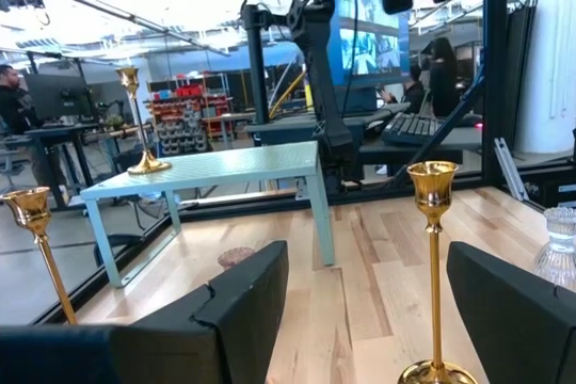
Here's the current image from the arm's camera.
Is the pointing axis of your fingers within 0.03 m of the tall gold holder at [431, 174]?
No.
